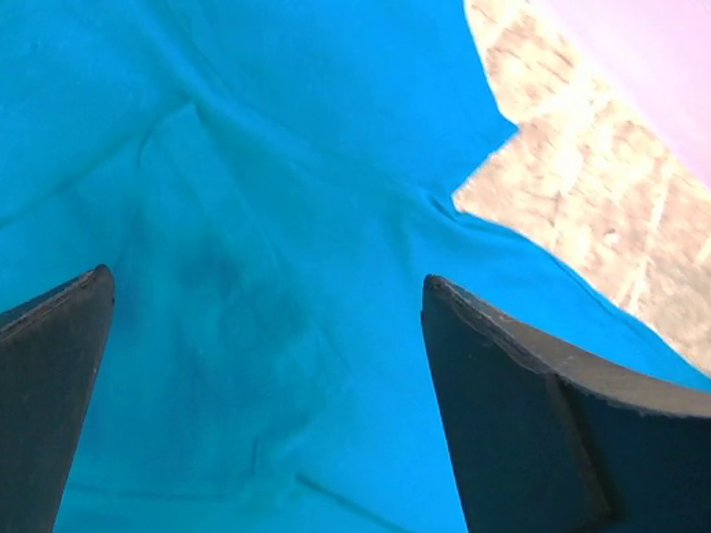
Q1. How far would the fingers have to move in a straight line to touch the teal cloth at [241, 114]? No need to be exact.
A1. 5 in

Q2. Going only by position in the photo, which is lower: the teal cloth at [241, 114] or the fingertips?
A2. the fingertips

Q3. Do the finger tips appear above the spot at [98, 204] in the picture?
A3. no

